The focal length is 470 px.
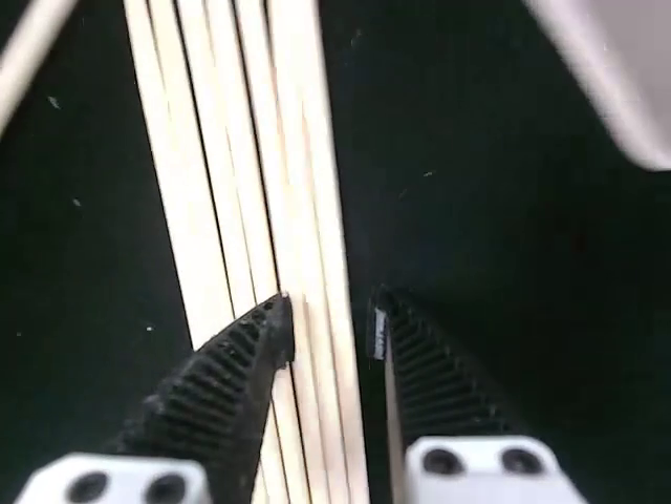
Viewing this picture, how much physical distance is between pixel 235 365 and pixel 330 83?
2.80 inches

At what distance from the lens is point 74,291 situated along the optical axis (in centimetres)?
12.4

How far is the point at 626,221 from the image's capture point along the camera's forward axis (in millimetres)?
134

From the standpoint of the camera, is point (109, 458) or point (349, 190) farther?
point (349, 190)

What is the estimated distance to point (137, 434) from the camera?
8.5 cm

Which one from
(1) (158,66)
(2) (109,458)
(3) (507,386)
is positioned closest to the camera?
(2) (109,458)

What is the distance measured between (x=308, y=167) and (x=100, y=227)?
55 mm

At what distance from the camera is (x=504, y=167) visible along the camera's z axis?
0.127 metres

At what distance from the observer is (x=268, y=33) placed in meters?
0.115

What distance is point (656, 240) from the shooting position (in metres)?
0.135

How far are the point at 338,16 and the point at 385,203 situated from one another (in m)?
0.047

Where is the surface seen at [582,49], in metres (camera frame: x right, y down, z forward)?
(0.062, -0.048, 0.117)

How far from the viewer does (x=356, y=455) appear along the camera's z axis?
14.2cm

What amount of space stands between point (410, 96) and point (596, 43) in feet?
0.150

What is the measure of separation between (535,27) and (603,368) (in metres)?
0.098

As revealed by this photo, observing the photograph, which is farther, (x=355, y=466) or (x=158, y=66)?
(x=355, y=466)

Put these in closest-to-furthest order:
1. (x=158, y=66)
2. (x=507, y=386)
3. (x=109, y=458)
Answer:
(x=109, y=458) < (x=158, y=66) < (x=507, y=386)

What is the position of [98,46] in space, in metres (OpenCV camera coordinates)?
(-0.054, -0.047, 0.112)

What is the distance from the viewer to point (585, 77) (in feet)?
0.404

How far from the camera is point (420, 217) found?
12.8cm

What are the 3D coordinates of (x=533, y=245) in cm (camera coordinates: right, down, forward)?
(5.6, 0.0, 13.2)

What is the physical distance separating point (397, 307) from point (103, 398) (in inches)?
3.29
